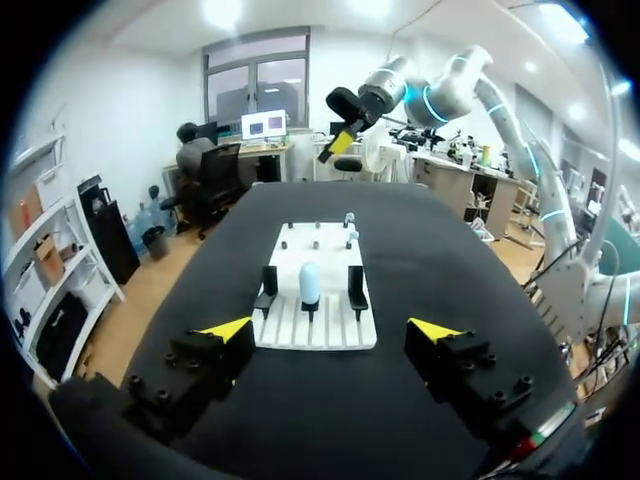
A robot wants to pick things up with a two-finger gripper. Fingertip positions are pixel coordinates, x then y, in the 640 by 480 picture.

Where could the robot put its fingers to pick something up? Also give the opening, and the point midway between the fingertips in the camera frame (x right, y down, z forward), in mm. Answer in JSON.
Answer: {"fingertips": [[255, 285], [285, 291]], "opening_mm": 48, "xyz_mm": [-84, 63, 287]}

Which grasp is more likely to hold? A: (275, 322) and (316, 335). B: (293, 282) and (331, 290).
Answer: B

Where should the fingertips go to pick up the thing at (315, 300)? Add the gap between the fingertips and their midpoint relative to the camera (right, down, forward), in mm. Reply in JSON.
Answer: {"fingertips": [[291, 293], [327, 293]], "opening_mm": 44, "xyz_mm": [-24, 60, 254]}

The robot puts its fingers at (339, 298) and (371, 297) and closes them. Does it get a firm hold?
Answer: Yes

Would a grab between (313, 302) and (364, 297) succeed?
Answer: No

